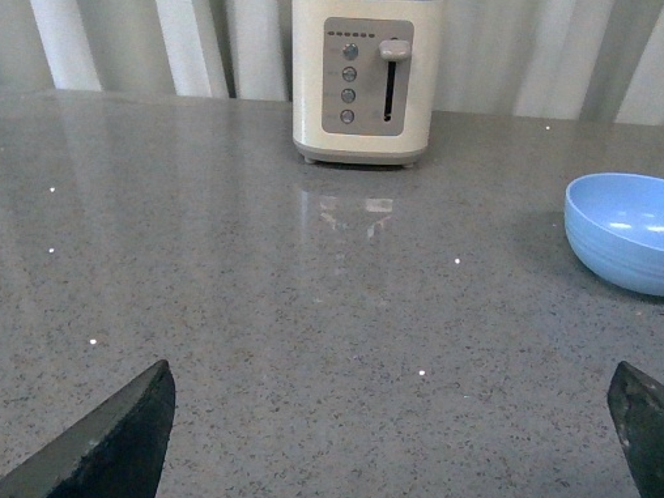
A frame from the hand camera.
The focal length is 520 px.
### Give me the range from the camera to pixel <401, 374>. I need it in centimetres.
31 cm

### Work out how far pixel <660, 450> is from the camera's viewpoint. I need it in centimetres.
8 cm

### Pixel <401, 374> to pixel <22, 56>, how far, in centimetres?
86 cm

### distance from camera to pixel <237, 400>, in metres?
0.29 m

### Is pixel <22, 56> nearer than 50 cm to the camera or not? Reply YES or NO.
NO

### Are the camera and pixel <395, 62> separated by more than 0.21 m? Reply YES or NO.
YES

